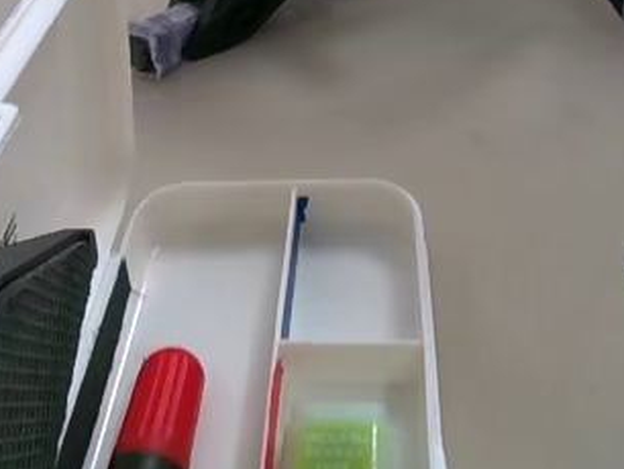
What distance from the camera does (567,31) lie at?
0.301m

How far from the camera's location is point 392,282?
21.6 cm

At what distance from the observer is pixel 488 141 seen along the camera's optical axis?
0.257m

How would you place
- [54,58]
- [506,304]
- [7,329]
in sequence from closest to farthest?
[7,329] < [54,58] < [506,304]

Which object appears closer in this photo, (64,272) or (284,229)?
(64,272)

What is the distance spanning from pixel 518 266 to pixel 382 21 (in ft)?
0.444

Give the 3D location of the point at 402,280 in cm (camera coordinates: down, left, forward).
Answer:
(1.2, -2.4, 21.5)

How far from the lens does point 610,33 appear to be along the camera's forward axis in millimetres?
299

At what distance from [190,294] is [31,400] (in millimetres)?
137

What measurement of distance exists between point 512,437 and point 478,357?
23mm

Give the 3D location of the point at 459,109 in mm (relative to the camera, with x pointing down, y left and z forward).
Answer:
(-42, -50, 270)

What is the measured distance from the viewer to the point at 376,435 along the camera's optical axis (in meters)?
0.171

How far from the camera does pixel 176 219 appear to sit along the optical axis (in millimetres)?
229

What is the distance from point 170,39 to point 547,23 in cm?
14.3

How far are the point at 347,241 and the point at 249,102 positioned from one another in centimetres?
7.9

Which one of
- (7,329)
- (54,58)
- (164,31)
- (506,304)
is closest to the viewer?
(7,329)

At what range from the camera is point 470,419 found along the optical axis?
0.618 ft

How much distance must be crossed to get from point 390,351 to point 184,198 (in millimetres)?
78

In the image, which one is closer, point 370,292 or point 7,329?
point 7,329

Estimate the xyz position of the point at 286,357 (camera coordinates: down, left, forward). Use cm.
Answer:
(2.9, 0.6, 18.9)

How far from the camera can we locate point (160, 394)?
18.1cm

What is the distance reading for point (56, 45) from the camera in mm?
153

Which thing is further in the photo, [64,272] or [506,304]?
[506,304]
